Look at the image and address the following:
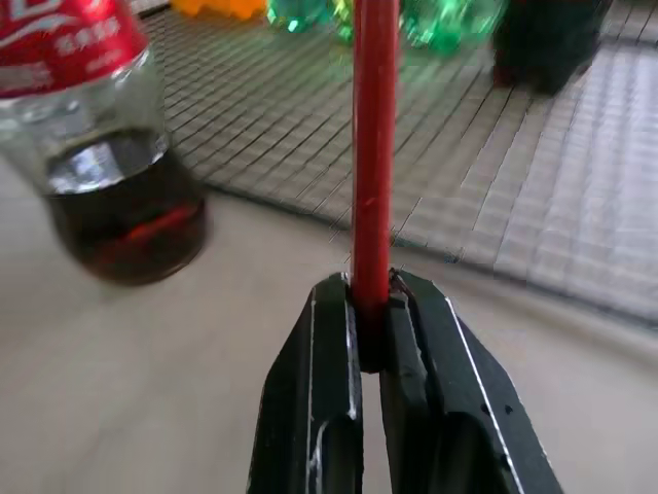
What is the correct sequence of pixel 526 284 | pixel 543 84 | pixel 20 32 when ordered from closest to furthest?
pixel 20 32 → pixel 526 284 → pixel 543 84

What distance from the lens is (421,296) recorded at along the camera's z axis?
77mm

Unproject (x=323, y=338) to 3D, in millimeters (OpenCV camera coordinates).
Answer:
(0, 15, 69)

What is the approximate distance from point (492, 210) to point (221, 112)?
0.569 feet

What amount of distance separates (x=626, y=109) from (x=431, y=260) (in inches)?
6.63

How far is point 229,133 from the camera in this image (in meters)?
0.24

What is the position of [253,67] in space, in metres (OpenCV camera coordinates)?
(-0.051, -0.133, 0.301)

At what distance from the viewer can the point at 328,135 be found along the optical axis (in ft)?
0.75

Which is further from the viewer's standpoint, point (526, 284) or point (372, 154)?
point (526, 284)

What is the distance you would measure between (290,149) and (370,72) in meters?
0.15

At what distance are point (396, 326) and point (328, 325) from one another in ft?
0.04

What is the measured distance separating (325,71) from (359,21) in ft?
0.76

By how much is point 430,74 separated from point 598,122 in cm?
10.7

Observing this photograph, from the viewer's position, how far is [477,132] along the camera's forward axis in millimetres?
221

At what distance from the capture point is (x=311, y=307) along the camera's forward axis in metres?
0.08

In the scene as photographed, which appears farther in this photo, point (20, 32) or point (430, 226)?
point (430, 226)

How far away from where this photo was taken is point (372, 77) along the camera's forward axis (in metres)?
0.07

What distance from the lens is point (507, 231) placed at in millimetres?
166

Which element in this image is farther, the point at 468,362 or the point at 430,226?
the point at 430,226

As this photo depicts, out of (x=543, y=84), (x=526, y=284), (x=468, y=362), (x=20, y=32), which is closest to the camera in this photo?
(x=468, y=362)

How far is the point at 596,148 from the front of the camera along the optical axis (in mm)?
205

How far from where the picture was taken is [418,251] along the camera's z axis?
0.16 metres

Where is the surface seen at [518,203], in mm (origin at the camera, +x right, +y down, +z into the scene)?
(85, -19, 177)
